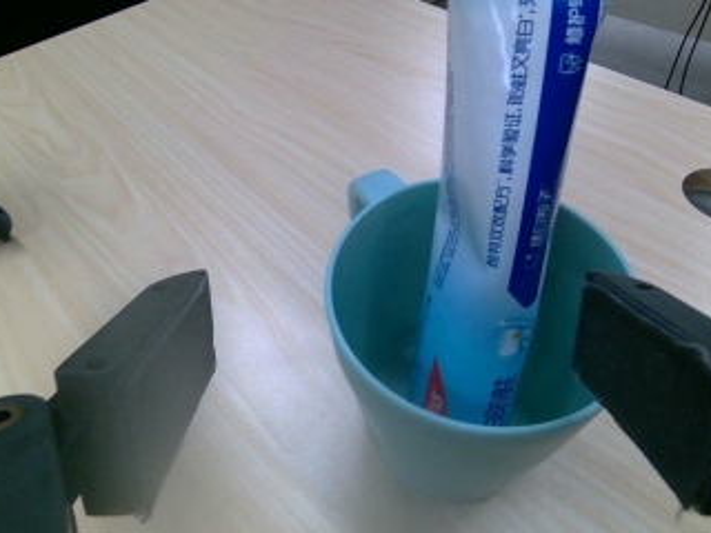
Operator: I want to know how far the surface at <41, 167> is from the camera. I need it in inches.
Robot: Roughly 13.7 inches.
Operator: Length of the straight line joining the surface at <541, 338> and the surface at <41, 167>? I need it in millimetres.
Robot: Roughly 356 millimetres.
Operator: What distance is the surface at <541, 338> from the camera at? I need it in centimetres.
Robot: Roughly 17.9 centimetres.
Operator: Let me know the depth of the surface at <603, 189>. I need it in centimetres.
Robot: Roughly 29.8 centimetres.
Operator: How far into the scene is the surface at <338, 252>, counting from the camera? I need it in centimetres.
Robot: Roughly 14.6 centimetres.
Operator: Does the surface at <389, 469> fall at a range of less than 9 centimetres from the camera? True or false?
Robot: False.
